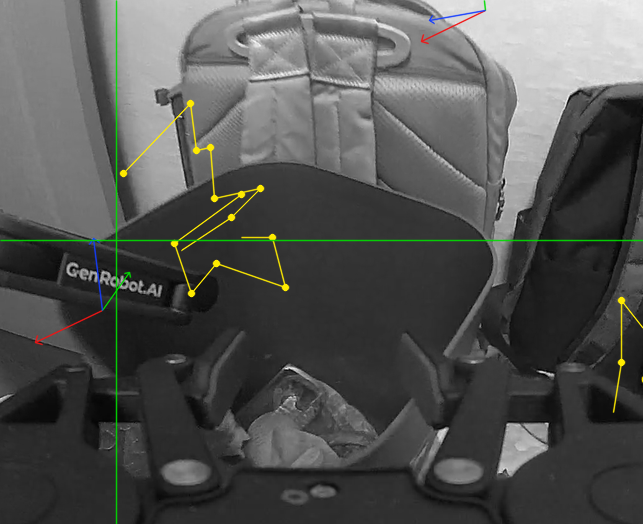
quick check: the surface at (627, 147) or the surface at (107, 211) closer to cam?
The surface at (627, 147)

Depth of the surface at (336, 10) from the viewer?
30.3 centimetres

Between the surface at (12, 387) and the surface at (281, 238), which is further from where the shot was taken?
The surface at (12, 387)

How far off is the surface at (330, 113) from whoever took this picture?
34.1 centimetres

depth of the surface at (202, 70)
38.2 centimetres

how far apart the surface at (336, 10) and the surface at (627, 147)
31.0 centimetres

